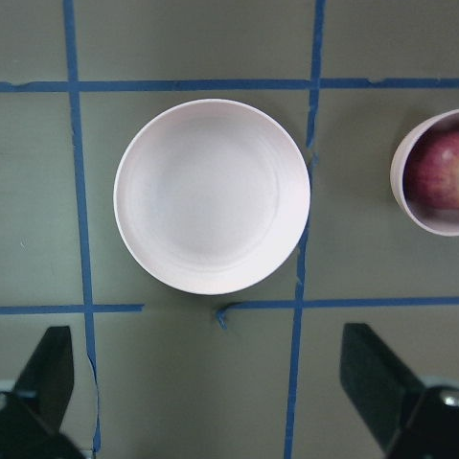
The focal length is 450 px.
The apple @ column 444, row 172 has a depth from the camera of 0.42 m.
The plate @ column 212, row 195 is roughly 0.20 m across.
distance from the plate @ column 212, row 195 to the apple @ column 444, row 172 is roughly 0.22 m
